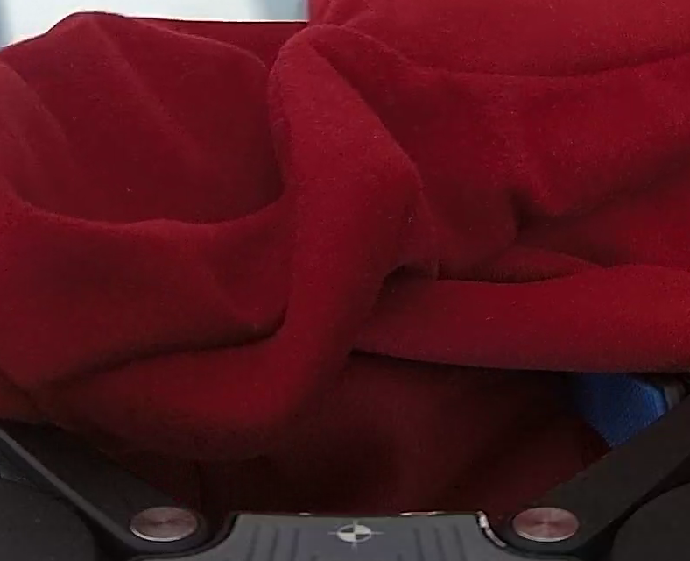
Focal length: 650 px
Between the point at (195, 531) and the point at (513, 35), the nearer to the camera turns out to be the point at (195, 531).
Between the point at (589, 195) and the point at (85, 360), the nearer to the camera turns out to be the point at (85, 360).
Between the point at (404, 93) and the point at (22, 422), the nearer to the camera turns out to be the point at (22, 422).
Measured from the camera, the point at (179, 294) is 87mm away.
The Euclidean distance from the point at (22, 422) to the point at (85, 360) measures 14mm.
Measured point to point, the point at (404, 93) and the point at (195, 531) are 75mm apart.
